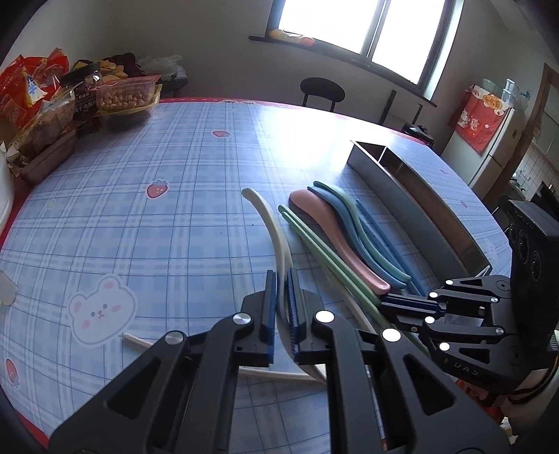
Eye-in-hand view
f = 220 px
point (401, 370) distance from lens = 4.7 cm
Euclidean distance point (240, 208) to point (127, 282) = 12.9 cm
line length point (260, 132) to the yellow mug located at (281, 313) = yellow mug not found
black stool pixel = (323, 91)
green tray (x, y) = not found
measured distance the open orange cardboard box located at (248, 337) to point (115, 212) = not visible
